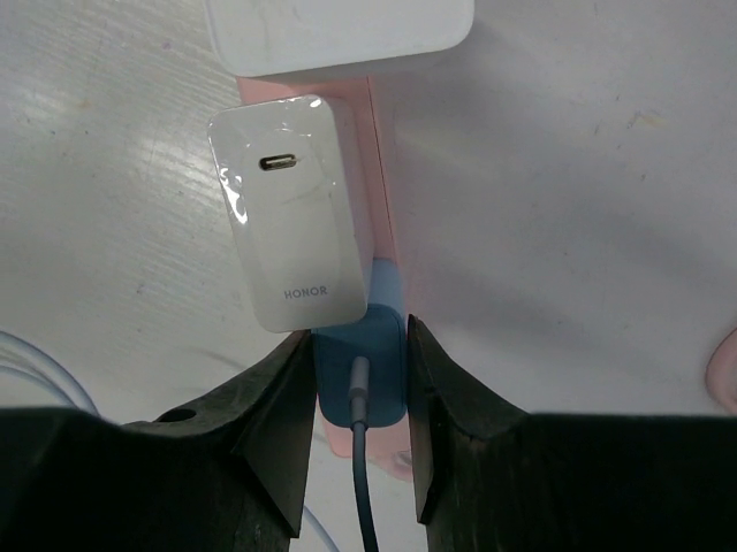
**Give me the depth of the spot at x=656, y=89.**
16.8 cm, roughly.

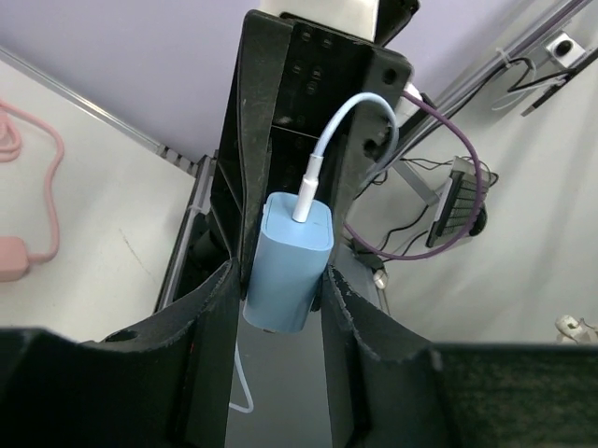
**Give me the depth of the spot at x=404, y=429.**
3.0 cm, roughly.

